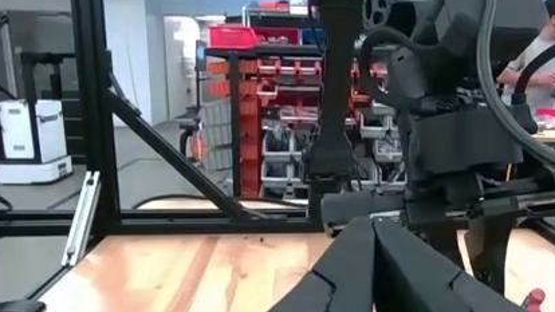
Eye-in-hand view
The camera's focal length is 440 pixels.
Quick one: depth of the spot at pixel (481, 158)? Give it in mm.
256 mm.
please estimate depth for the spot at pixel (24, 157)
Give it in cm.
378.2 cm.
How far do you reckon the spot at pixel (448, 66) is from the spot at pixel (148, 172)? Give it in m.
3.718 m.
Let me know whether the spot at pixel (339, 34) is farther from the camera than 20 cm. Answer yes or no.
Yes.
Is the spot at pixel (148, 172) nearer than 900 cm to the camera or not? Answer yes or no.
Yes.
